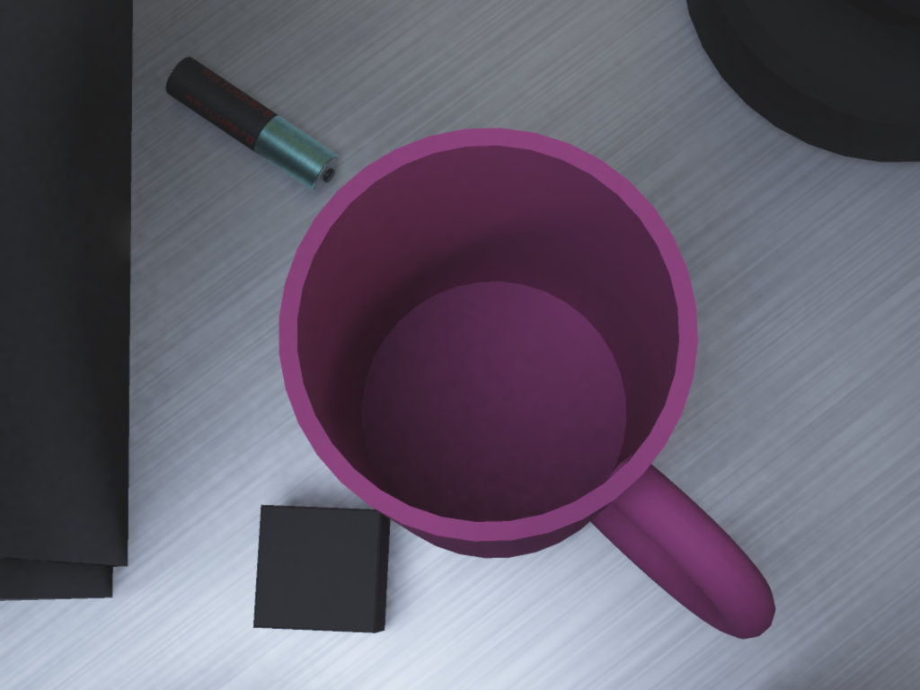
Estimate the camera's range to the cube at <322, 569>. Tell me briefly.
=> Approximately 32.6 cm.
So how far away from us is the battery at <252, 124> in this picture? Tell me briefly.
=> It's roughly 35.9 cm from the lens.
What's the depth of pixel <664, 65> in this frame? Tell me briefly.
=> Roughly 36.9 cm.
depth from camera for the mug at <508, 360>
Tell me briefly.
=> Depth: 35.4 cm.
